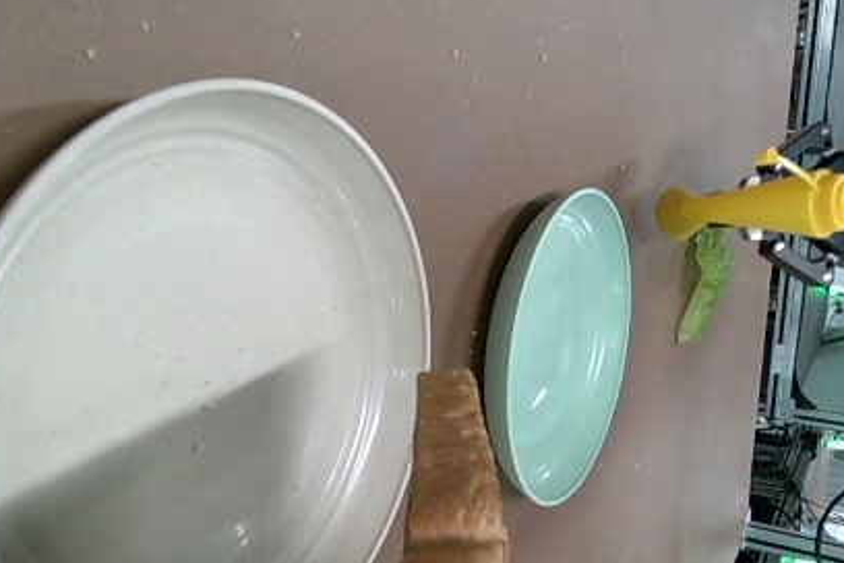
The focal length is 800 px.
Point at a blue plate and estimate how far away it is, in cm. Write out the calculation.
Location: (555, 357)
Edges: (531, 497), (582, 191)
Apparent size = √((582 - 531)² + (497 - 191)²) = 310 px
True size ≈ 19.1 cm
Depth = focal length × true size / apparent size = 800 × 19.1 / 310 = 49.3 cm
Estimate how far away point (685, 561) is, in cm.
107.3
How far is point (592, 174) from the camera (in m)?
0.560
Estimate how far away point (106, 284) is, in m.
0.225
